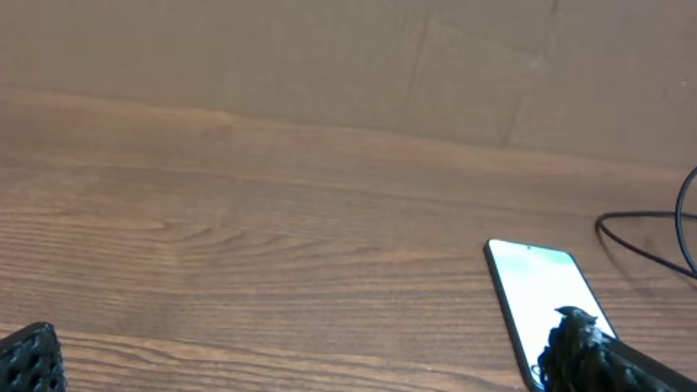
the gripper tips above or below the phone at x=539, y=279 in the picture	below
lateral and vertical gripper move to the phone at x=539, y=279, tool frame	0.203 metres to the right; 0.167 metres down
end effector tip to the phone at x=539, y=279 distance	0.354 metres
